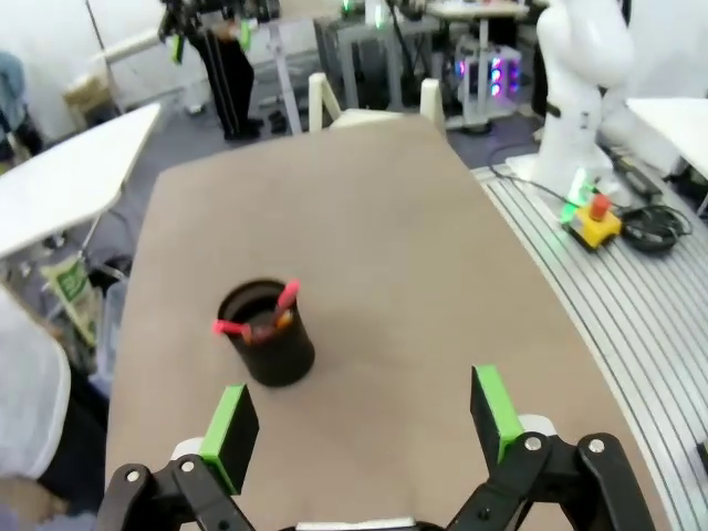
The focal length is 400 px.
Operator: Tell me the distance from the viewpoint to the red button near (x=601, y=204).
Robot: Approx. 0.64 m
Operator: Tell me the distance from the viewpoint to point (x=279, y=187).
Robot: Approx. 0.70 m
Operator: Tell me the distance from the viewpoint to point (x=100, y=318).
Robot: Approx. 1.55 m
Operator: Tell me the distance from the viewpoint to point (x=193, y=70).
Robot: Approx. 3.28 m
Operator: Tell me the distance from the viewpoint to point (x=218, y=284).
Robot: Approx. 0.56 m
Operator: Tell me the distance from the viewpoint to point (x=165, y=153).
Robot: Approx. 2.87 m
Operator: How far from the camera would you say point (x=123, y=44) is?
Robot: Approx. 2.74 m
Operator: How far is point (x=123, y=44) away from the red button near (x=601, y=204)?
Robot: Approx. 3.80 m
